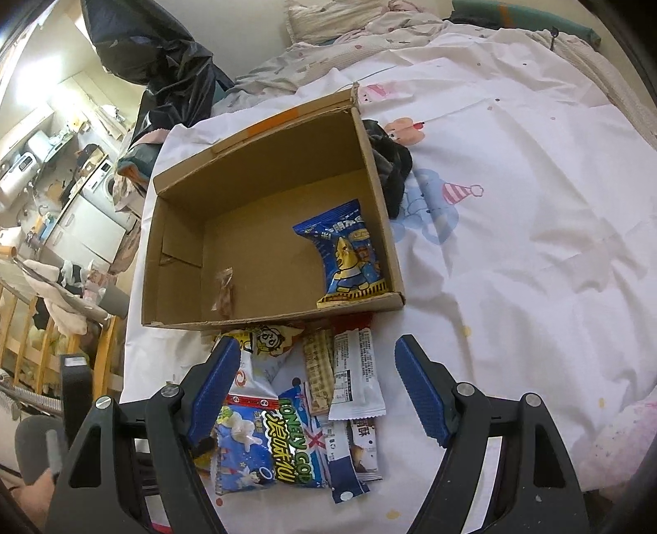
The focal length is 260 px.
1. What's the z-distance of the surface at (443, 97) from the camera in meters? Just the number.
0.362
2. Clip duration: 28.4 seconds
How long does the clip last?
The clip lasts 28.4 seconds.
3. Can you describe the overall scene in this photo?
A bed covered with a white, cartoon-printed sheet holds an open container and an assortment of wrapped treats. Dark gripper jaws come in from the bottom of the view. On the left, a cluttered room with white appliances and wooden furniture can be seen.
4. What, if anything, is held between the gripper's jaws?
Nothing
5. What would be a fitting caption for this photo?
A two-jawed gripper reaches over a bed where packaged snacks lie in and around a cardboard box.
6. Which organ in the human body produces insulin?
The pancreas
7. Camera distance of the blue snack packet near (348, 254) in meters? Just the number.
0.242
